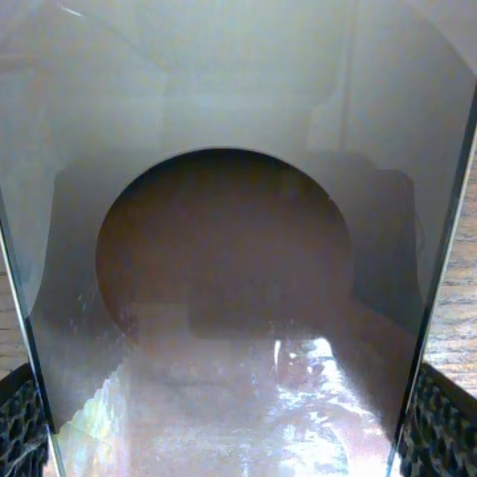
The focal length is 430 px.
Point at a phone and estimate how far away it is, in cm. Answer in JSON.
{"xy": [224, 139], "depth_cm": 6.9}
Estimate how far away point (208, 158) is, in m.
0.07
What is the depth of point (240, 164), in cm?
7.1
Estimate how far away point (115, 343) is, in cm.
8.5
